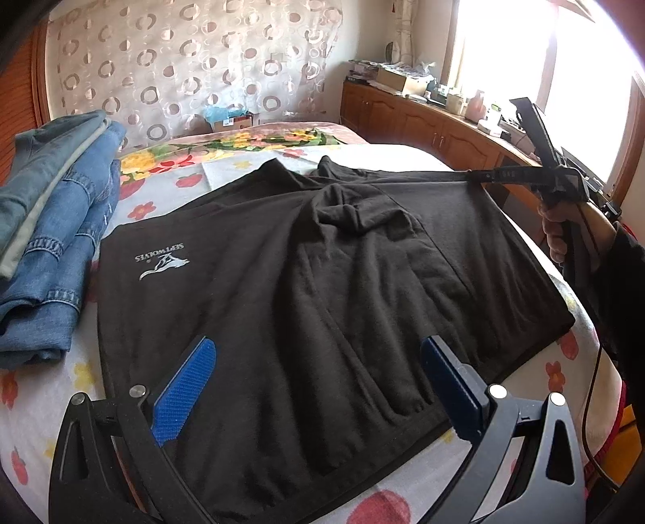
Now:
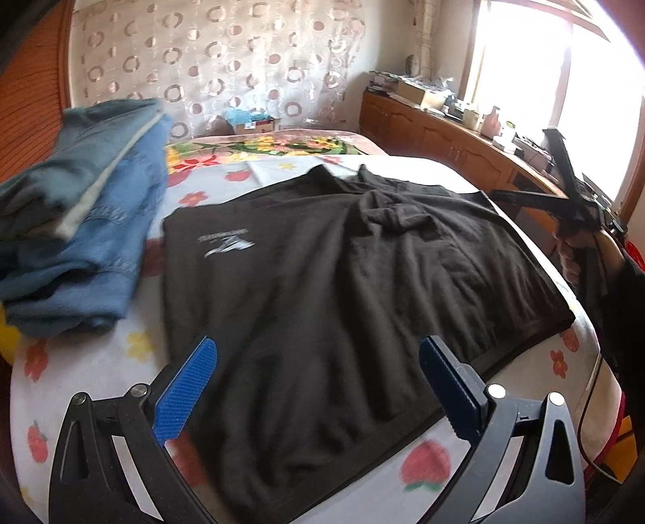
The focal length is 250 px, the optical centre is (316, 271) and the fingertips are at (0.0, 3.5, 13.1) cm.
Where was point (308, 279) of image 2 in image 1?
[240, 302]
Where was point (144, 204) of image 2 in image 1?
[85, 226]
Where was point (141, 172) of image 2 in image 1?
[79, 192]
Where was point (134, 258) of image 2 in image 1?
[76, 284]
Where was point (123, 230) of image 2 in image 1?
[62, 258]
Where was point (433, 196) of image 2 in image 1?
[407, 184]
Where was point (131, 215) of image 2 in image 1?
[69, 240]
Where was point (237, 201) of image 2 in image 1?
[181, 211]
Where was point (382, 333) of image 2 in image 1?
[324, 367]
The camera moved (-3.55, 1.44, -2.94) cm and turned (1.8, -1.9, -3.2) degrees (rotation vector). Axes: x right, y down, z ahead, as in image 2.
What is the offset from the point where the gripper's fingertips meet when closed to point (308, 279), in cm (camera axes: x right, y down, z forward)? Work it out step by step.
In image 1: (240, 302)
Lens distortion: small
Corrected for the turn = (240, 302) rotated by (-1.8, 1.9, 3.2) degrees = (247, 306)
Parallax in x = 247 - 308 = -61 px
Pixels from centre = 247 - 316 = -69 px
Depth = (focal length · move right - pixels from centre · move ahead) / parallax = (250 · (-3.55) - (-69) · (-2.94)) / (-61) = (-887.5 - 202.86) / (-61) = -1090.36 / (-61) = 17.9 cm
Right of the camera = (x - centre x) · depth / focal length = (308 - 316) · 17.9 / 250 = -0.6 cm
Down from the camera = (y - centre y) · depth / focal length = (279 - 271) · 17.9 / 250 = 0.6 cm
Offset = (right, down, depth) - fingertips = (-0.6, 0.6, 17.9) - (0.0, 3.5, 13.1) = (-0.6, -2.9, 4.8) cm
Is that point where the fingertips would close? no
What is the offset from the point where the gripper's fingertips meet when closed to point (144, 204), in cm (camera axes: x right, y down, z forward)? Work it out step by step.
In image 1: (85, 226)
Lens distortion: too large to triangulate
Depth by eye ≈ 18.0 cm
Right of the camera ≈ -15.5 cm
Down from the camera ≈ -6.0 cm
Offset = (right, down, depth) - fingertips = (-15.5, -6.0, 18.0) - (0.0, 3.5, 13.1) = (-15.5, -9.5, 4.9) cm
Is that point where the fingertips would close? no
